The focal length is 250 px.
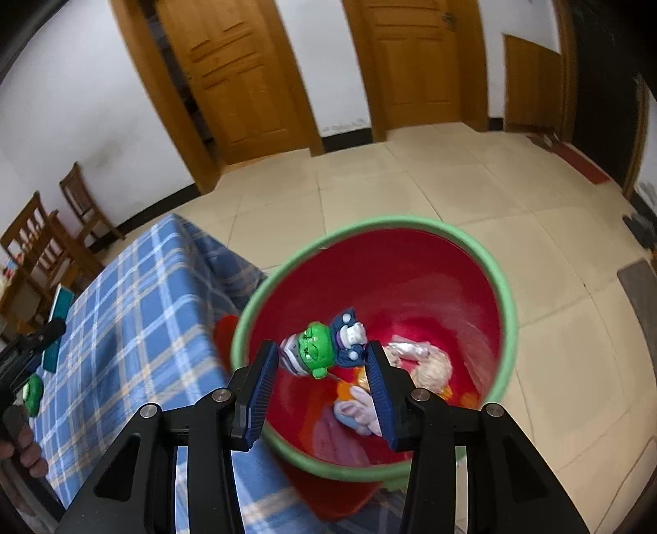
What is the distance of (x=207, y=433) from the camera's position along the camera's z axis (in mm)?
58

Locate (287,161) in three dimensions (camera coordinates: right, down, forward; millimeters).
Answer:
(-256, -871, 1688)

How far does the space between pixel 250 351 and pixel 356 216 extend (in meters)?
0.98

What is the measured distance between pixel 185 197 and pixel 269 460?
2.08 metres

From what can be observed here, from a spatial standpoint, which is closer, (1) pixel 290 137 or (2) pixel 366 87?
(2) pixel 366 87

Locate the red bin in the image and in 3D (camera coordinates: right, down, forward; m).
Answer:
(411, 288), at (0.114, 0.009, 0.314)

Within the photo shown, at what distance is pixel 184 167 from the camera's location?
1556mm

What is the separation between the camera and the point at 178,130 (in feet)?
4.33

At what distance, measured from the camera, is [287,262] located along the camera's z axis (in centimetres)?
27.5

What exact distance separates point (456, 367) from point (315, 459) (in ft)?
0.89

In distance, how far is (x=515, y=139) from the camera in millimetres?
1330

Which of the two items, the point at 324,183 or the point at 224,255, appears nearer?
the point at 224,255

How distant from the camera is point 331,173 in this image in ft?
4.65

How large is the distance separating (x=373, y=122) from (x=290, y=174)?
2.226 feet

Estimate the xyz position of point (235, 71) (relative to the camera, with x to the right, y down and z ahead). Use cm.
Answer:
(-62.4, -150.7, 127.5)

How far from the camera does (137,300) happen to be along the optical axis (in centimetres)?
25.5

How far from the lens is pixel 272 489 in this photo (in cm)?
11.0

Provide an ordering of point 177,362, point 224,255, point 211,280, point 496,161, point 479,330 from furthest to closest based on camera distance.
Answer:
point 496,161 → point 224,255 → point 211,280 → point 479,330 → point 177,362
